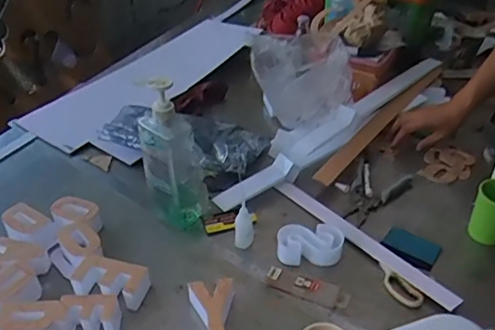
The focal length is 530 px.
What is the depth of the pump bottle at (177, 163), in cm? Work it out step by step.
Edges: (155, 78), (184, 229)
Physical size ~ 26.1 cm
Size in the image = sqrt((184 - 155)**2 + (229 - 78)**2) = 154 px
Distance = focal length * physical size / size in the image = 530 * 26.1 / 154 = 89.8 cm
